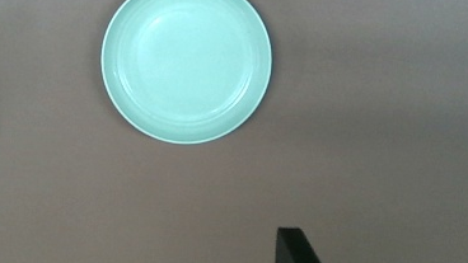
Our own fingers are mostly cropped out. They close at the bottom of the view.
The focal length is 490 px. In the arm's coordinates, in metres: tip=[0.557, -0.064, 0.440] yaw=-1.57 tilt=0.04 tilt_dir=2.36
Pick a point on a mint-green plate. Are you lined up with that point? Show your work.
Mint-green plate: at (186, 43)
Going straight down, the gripper lands at: (165, 77)
Offset right in the image ≈ 0.025 m
Offset up in the image ≈ 0.040 m
Image right, in the arm's axes = (cos(yaw), sin(yaw)) = (cos(-1.57), sin(-1.57)) = (0.001, -1.000)
Image up, in the arm's axes = (-sin(yaw), cos(yaw)) = (1.000, 0.001)
Move = offset right · image right + offset up · image up = 0.025 · (0.001, -1.000) + 0.040 · (1.000, 0.001) = (0.040, -0.025) m
New position = tip + move = (0.557, -0.064) + (0.040, -0.025) = (0.597, -0.089) m
Distance to move = √(0.040² + (-0.025)²) = 0.047 m
Lined up (within 0.02 m)? 0.047 ≥ 0.02, so no
